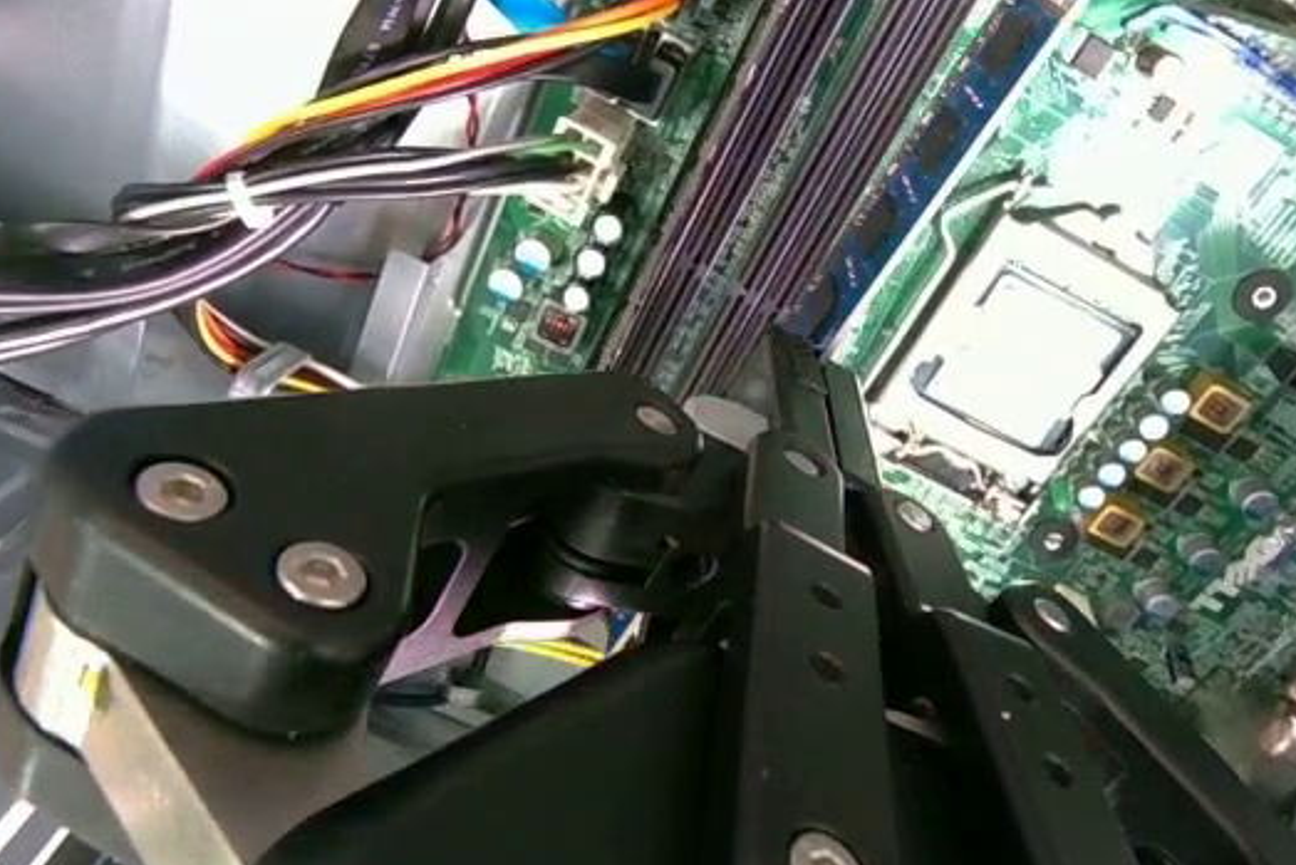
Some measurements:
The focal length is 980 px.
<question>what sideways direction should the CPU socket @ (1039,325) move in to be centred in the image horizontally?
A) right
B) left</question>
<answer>B</answer>
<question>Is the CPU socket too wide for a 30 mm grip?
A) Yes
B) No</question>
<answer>A</answer>
